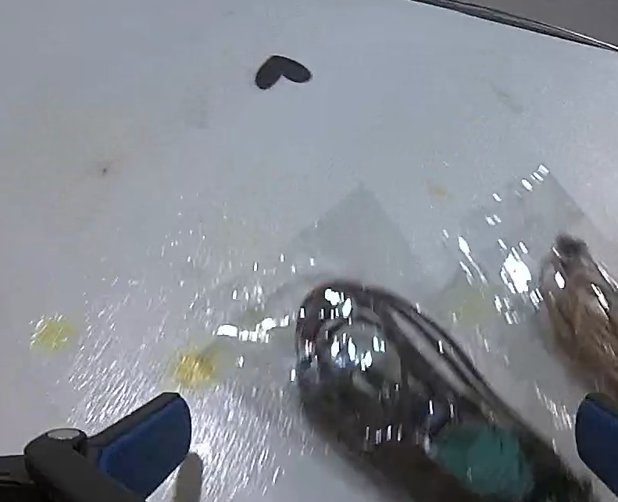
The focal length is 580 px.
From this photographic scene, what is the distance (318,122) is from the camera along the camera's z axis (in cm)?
26.8

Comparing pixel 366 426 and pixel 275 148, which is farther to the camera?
pixel 275 148

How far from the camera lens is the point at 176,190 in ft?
0.762

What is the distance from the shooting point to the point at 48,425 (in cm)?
16.7

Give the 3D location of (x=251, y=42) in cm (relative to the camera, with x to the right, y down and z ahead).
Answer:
(-3.3, -11.3, 30.3)

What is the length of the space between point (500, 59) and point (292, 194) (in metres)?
0.177

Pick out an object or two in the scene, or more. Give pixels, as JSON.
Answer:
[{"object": "dark-brown cord bag", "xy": [424, 396]}]

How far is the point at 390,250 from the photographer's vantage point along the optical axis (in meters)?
0.225

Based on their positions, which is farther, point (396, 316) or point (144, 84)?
point (144, 84)

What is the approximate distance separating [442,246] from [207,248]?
93 millimetres

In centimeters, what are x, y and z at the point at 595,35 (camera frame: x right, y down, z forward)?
(53.1, -41.6, 95.4)

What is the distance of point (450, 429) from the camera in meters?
0.164

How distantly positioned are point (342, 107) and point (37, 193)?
0.480ft

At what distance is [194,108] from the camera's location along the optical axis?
264 mm

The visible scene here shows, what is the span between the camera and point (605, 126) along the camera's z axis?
0.987 ft

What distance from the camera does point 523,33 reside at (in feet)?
1.163

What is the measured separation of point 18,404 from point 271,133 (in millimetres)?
157

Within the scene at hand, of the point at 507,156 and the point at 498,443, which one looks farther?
the point at 507,156
